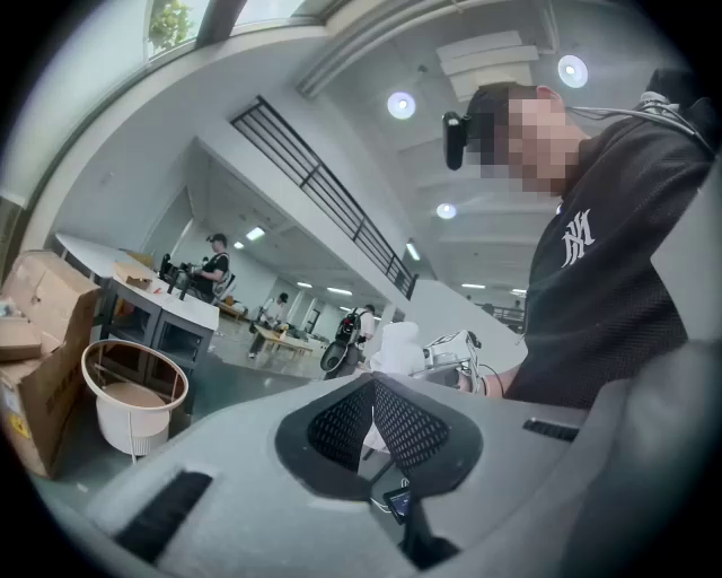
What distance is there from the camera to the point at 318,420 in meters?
0.065

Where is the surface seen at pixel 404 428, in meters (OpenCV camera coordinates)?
(0.022, 0.078, 0.077)

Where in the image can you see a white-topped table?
(135, 297)

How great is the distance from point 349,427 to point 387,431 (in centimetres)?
2.7

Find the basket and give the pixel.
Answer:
(133,395)

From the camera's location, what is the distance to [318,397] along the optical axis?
0.077 m

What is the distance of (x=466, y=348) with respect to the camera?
10.19 inches

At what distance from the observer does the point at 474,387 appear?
226mm

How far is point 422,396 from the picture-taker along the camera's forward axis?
79mm

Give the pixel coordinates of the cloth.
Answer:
(398, 343)

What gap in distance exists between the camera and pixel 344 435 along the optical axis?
0.077m

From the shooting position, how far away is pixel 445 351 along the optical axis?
0.271 metres

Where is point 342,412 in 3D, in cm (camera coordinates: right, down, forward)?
(-1.2, 6.6, 7.8)

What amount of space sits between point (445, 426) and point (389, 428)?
4.6cm

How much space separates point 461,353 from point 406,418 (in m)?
0.232

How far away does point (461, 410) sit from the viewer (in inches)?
2.55
